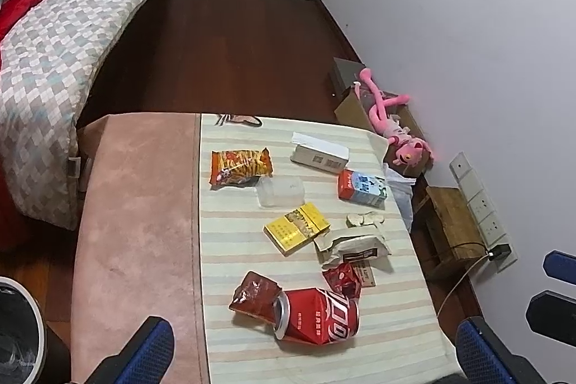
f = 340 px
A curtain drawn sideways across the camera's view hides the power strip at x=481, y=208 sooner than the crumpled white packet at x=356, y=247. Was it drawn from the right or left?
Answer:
right
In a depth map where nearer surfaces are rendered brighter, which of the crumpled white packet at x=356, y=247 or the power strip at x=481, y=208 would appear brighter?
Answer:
the crumpled white packet
